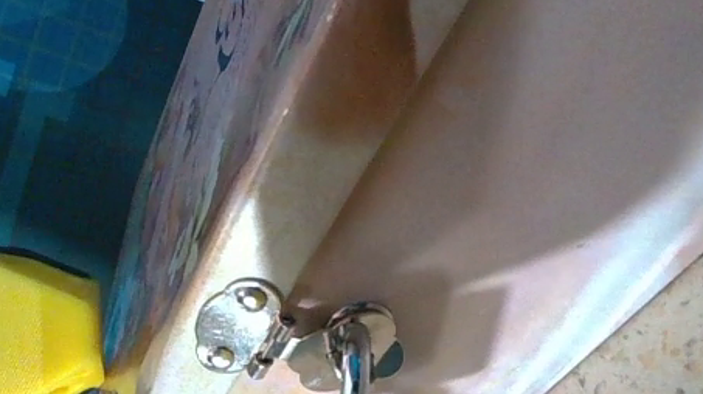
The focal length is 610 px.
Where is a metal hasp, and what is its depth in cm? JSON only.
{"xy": [245, 334], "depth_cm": 10.1}
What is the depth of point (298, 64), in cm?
7.4
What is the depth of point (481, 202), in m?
0.09
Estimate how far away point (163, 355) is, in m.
0.11
